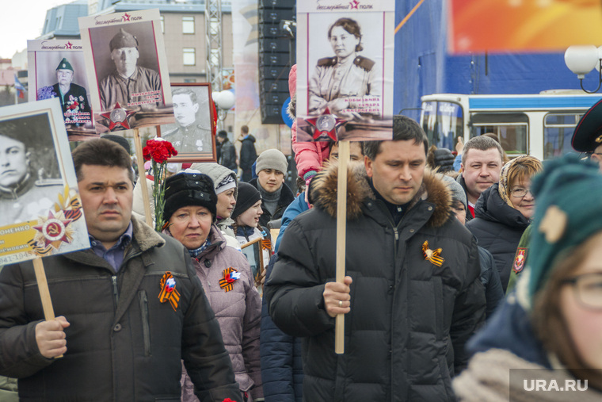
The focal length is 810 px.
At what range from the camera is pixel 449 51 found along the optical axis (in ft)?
4.58

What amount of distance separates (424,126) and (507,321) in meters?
16.0

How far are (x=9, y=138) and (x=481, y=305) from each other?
2167 millimetres

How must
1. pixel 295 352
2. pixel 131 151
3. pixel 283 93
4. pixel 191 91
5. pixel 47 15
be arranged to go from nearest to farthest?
pixel 295 352
pixel 191 91
pixel 283 93
pixel 131 151
pixel 47 15

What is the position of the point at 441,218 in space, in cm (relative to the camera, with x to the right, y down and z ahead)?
(63, 8, 361)

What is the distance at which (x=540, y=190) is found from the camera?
1446 millimetres

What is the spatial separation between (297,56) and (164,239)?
1.00 metres

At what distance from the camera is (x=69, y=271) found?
326 cm

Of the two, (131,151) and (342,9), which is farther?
(131,151)

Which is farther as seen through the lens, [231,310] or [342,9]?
[231,310]

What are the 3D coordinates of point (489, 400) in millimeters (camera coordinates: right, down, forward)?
(350, 369, 1506)

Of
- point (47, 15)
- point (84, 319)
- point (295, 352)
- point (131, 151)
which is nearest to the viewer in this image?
point (84, 319)

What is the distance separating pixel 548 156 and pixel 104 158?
14.2 m

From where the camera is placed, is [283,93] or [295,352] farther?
[283,93]

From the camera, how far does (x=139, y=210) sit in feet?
17.7

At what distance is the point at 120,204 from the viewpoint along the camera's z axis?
341 centimetres

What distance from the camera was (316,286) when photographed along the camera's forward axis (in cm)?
346

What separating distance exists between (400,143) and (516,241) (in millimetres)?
1746

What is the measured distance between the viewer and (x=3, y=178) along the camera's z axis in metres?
3.22

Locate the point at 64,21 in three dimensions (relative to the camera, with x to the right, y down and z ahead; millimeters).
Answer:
(-20294, -15365, 69562)

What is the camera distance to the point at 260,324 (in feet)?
14.5

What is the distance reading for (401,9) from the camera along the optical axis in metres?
23.1

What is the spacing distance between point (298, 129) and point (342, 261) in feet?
2.15
